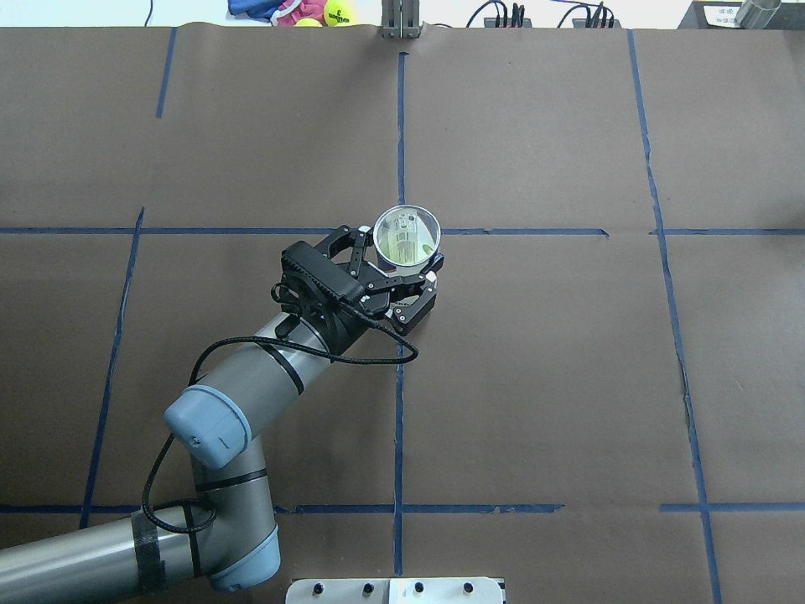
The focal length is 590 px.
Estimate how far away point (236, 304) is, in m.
0.855
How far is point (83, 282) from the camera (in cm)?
85.8
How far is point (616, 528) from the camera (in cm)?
75.2
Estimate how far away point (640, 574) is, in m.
0.732
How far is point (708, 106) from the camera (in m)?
0.983
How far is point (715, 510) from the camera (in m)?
0.760
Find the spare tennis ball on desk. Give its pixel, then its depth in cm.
(335, 13), 112.0 cm
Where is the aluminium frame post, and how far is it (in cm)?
(400, 20), 99.3 cm
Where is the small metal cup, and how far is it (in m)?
(750, 17), 1.080 m
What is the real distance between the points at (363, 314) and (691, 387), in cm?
49.7
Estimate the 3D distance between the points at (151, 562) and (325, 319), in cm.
28.5
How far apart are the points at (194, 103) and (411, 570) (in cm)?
79.2
